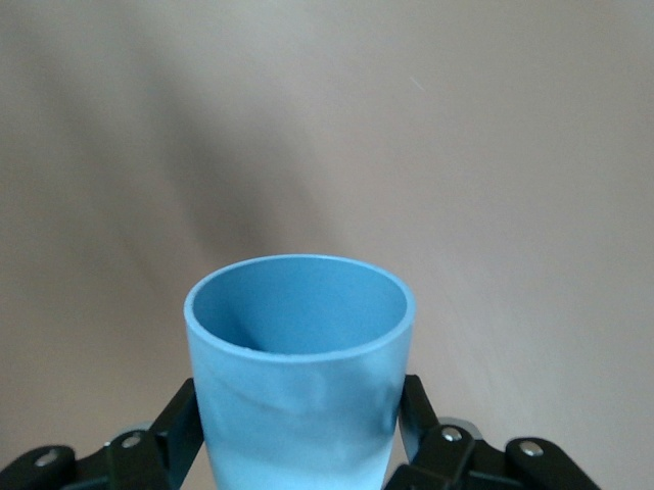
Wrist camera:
the spot at pixel (458, 93) depth from viewpoint	33.1 centimeters
the cup at (298, 378) depth estimate	10.8 centimeters
lens-to-spot at pixel (462, 290) distance	34.2 centimeters
the spot at pixel (535, 439) depth (from camera)	10.4 centimeters
estimated depth of the spot at pixel (24, 64)	35.3 centimeters
the spot at pixel (189, 68) depth from viewpoint	34.4 centimeters
